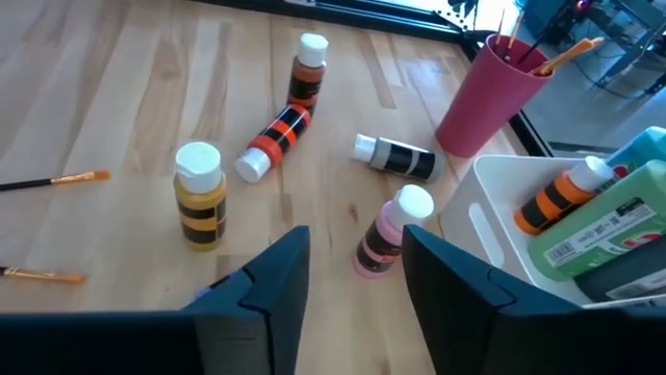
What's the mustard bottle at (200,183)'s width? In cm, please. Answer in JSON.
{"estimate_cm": 3.1}
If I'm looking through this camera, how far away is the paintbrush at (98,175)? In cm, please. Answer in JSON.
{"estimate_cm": 29.4}
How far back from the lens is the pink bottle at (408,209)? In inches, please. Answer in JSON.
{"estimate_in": 8.9}
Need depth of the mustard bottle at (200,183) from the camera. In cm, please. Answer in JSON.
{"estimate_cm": 21.3}
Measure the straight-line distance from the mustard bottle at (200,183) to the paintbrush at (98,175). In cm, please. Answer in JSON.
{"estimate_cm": 14.6}
